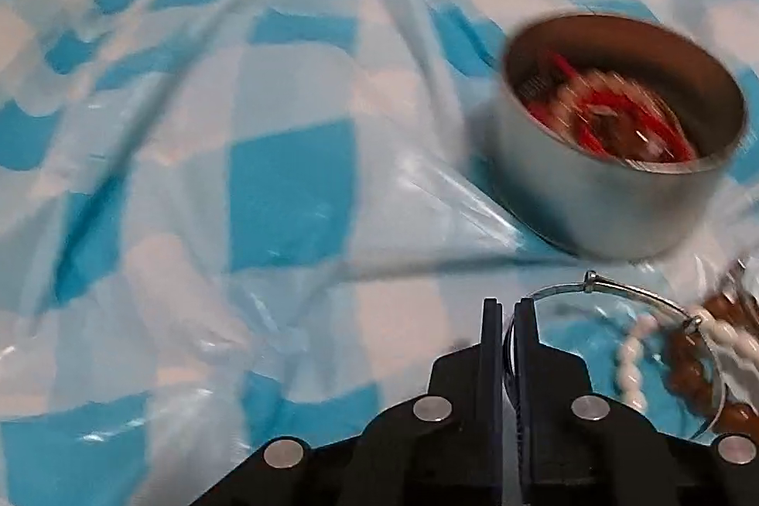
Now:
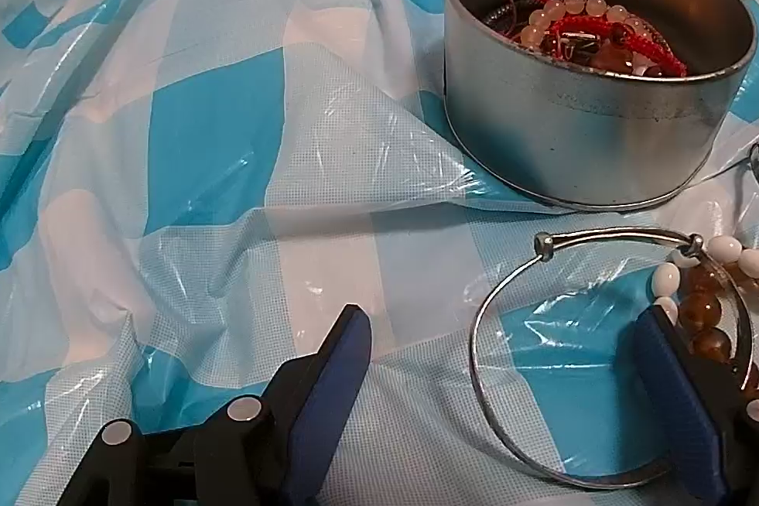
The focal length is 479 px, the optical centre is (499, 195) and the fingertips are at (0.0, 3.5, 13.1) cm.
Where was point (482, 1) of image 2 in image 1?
[517, 73]
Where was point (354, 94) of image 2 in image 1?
[418, 161]
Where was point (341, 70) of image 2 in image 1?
[406, 141]
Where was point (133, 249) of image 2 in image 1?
[220, 286]
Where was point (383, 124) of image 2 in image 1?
[443, 189]
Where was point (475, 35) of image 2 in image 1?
[517, 117]
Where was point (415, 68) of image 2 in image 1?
[463, 134]
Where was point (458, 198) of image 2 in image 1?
[509, 252]
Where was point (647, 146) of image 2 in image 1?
[657, 215]
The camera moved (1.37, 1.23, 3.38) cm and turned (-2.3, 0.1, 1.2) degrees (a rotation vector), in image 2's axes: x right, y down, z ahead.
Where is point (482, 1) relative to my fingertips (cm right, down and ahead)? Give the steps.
Match in image 1: (517, 73)
Lens distortion: too large to triangulate
Depth ≈ 16.2 cm
Right of the camera ≈ -0.6 cm
Down from the camera ≈ -6.9 cm
From the fingertips = (right, down, depth) - fingertips = (-0.6, -6.9, 16.2) - (0.0, 3.5, 13.1) = (-0.6, -10.4, 3.1) cm
Is that point where the fingertips would close? no
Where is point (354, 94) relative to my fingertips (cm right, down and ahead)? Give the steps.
Match in image 1: (418, 161)
Lens distortion: too large to triangulate
Depth ≈ 13.7 cm
Right of the camera ≈ -4.4 cm
Down from the camera ≈ -3.0 cm
From the fingertips = (right, down, depth) - fingertips = (-4.4, -3.0, 13.7) - (0.0, 3.5, 13.1) = (-4.4, -6.5, 0.6) cm
Is that point where the fingertips would close? no
